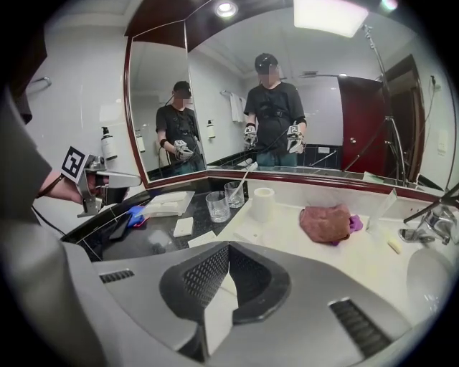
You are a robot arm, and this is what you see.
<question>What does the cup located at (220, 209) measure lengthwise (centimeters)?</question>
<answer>11.5 cm</answer>
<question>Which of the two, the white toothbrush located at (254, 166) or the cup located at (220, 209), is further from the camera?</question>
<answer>the white toothbrush</answer>
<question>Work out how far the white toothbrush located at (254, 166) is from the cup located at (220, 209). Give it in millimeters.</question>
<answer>212 mm</answer>
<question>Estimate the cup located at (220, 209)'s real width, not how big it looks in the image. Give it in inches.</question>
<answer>2.7 in</answer>
